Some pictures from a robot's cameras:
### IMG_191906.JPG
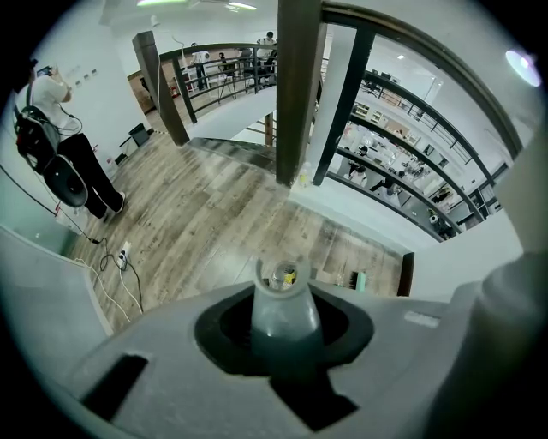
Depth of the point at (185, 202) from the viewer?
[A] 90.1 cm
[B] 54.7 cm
A
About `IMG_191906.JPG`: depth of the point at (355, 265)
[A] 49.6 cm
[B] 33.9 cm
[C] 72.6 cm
C
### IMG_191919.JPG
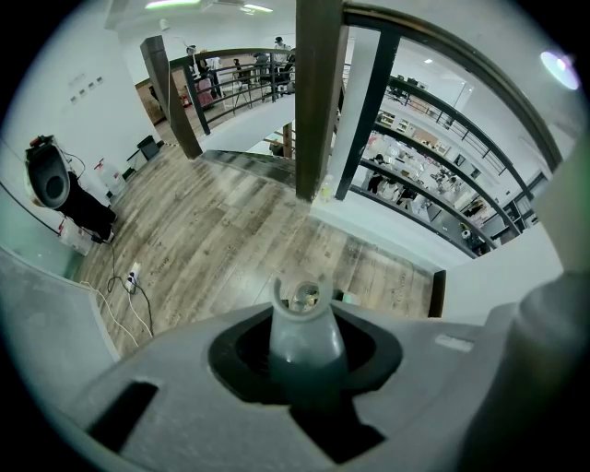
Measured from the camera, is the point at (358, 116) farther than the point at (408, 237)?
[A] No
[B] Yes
A
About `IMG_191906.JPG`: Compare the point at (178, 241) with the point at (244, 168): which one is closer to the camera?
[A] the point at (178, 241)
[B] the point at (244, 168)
A
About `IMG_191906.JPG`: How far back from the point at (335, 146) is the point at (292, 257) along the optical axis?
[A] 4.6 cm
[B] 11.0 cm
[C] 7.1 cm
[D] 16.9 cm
D
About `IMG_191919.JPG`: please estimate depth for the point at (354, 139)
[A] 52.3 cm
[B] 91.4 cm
A
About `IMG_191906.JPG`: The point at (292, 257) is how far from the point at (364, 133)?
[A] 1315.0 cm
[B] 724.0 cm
B
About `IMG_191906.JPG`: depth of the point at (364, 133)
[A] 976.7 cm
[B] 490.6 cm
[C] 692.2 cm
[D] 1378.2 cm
B
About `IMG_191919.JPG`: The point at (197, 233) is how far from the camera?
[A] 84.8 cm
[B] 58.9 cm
A
